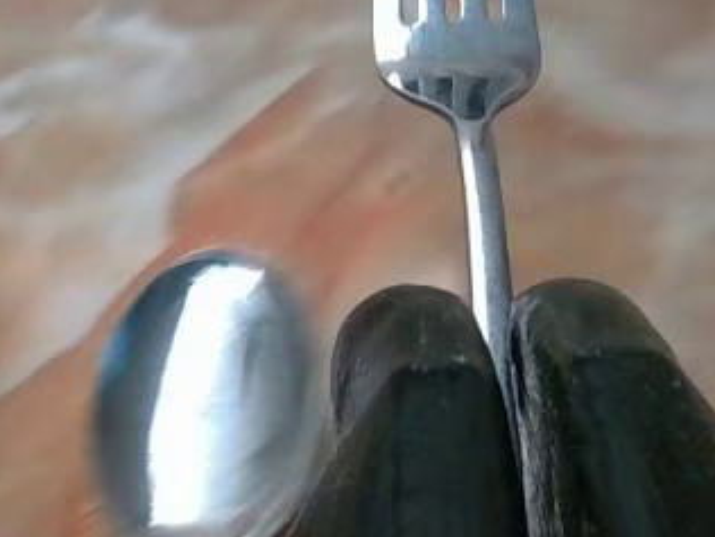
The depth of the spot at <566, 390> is seven centimetres.
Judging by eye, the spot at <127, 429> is fifteen centimetres from the camera.
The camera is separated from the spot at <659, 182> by twenty centimetres.
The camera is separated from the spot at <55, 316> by nineteen centimetres.
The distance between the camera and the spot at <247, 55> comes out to twenty-five centimetres.
